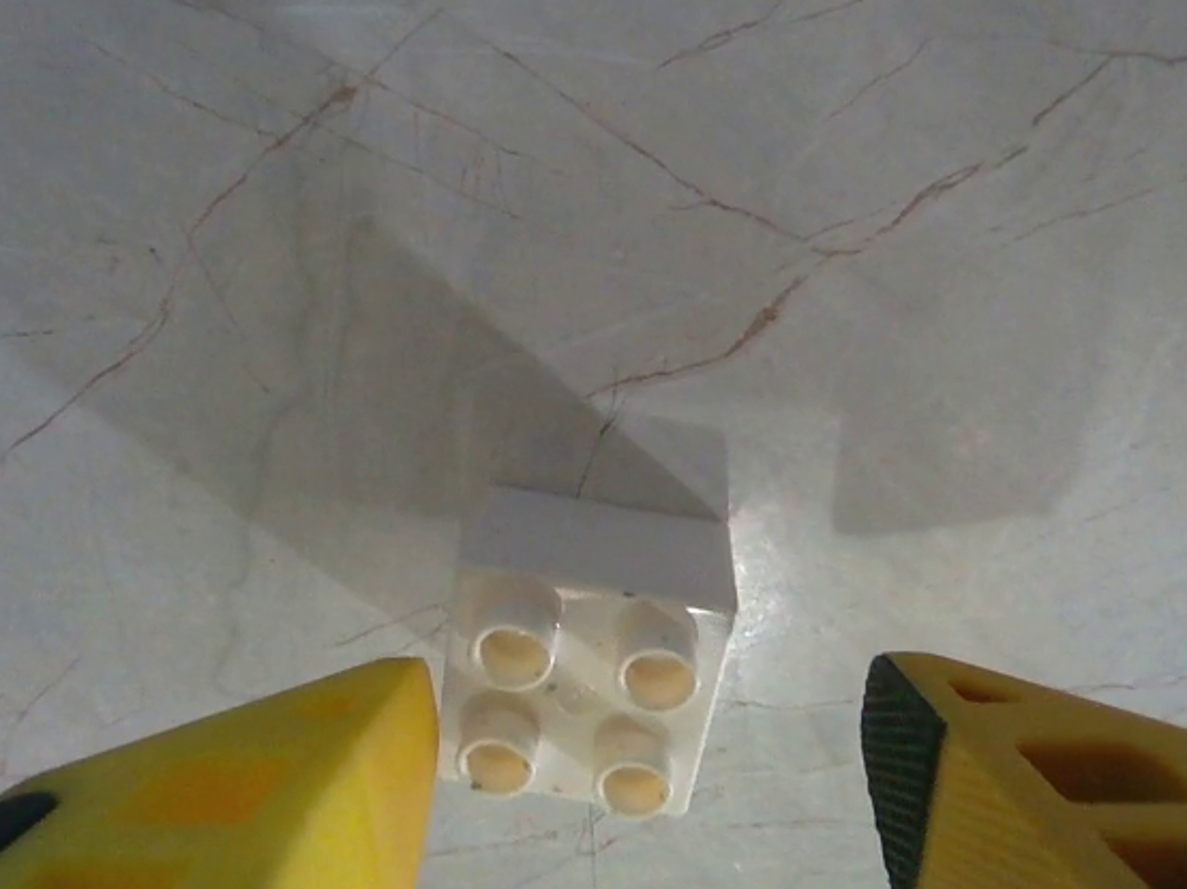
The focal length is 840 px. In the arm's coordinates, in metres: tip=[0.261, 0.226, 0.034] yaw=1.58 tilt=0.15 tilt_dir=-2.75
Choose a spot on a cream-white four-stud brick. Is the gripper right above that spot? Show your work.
Cream-white four-stud brick: pixel (583, 660)
Spot straight below the gripper: (650, 701)
Offset right in the image ≈ -0.008 m
Offset up in the image ≈ 0.004 m
Image right, in the arm's axes = (cos(yaw), sin(yaw)) = (cos(1.58), sin(1.58)) = (-0.009, 1.000)
Image up, in the arm's axes = (-sin(yaw), cos(yaw)) = (-1.000, -0.009)
Move = offset right × image right + offset up × image up = -0.008 × (-0.009, 1.000) + 0.004 × (-1.000, -0.009) = (-0.004, -0.008) m
Target = tip + move = (0.261, 0.226) + (-0.004, -0.008) = (0.257, 0.218) m
Distance to move = √((-0.004)² + (-0.008)²) = 0.009 m
Lined up (within 0.02 m)? 0.009 < 0.02, so yes
